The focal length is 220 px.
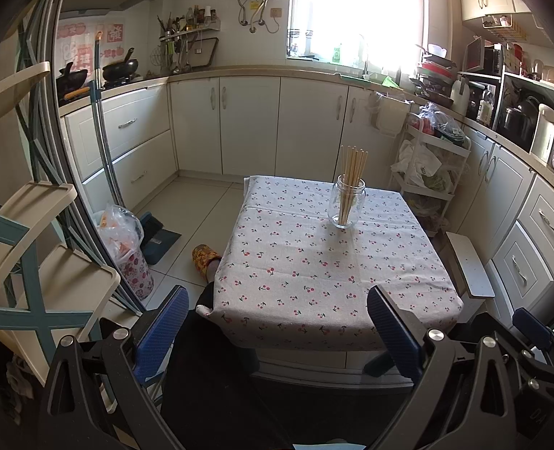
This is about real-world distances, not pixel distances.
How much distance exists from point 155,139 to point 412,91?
1837mm

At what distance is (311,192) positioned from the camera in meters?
0.676

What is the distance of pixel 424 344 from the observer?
6.0 cm

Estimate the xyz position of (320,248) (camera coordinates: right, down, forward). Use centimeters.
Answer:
(9.5, 5.2, 48.3)

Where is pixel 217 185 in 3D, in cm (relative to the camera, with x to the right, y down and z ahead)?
(-41.4, -27.5, 150.4)

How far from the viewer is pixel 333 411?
503 mm

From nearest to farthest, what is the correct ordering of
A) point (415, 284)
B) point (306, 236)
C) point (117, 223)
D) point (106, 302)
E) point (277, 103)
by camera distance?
point (106, 302) → point (415, 284) → point (306, 236) → point (117, 223) → point (277, 103)

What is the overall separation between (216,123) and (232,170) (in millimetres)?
347

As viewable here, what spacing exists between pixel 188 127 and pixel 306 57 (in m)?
1.035

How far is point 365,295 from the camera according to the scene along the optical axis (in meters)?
0.384

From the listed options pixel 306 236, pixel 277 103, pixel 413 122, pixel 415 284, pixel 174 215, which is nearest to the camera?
pixel 415 284

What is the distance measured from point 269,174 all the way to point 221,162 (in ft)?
1.105

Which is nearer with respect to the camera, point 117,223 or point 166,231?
point 117,223

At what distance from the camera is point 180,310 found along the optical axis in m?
0.099

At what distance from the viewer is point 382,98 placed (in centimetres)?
86.9

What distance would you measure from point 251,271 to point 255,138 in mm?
1077

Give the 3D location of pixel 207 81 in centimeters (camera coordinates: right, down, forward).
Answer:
(-42.4, -86.9, 109.9)

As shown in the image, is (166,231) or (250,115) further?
(250,115)

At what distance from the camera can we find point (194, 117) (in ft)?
4.146

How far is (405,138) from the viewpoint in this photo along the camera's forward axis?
1004 mm

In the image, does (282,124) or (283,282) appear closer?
(283,282)

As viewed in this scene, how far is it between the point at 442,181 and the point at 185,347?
1.256m

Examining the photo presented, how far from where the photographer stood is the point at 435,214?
1100mm
